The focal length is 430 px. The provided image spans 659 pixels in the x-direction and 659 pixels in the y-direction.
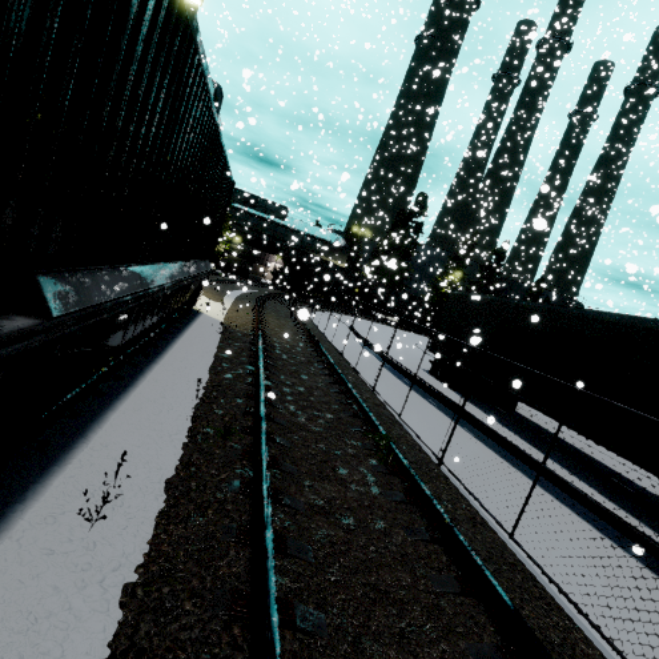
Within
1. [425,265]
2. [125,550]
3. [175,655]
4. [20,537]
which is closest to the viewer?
[175,655]

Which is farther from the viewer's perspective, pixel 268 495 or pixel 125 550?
pixel 268 495

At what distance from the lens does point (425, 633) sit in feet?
10.5

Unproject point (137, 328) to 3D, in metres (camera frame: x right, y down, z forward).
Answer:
(-2.51, -0.01, 5.44)

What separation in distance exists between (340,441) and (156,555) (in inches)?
149

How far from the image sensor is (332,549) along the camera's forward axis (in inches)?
149

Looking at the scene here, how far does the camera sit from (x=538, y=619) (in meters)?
3.91

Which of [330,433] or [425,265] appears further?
[425,265]

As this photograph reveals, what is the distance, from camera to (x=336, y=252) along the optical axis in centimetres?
5941

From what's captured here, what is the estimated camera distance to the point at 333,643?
2.77m

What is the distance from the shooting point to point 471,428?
13.1 m

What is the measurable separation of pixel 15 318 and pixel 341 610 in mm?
2920

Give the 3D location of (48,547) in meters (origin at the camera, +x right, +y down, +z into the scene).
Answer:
(-1.82, 1.42, 2.63)

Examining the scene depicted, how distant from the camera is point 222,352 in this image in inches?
379

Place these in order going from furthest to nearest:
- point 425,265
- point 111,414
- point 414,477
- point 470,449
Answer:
point 425,265, point 470,449, point 414,477, point 111,414

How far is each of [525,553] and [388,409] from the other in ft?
16.6

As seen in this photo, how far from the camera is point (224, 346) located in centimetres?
1019

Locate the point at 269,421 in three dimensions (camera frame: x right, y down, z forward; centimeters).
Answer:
(-90, 137, 623)

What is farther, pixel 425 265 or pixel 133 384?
pixel 425 265

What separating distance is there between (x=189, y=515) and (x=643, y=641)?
5505 millimetres

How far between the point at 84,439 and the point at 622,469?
548 inches

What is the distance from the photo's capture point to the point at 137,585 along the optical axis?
2714 millimetres

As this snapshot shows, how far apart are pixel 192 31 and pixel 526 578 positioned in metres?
6.58
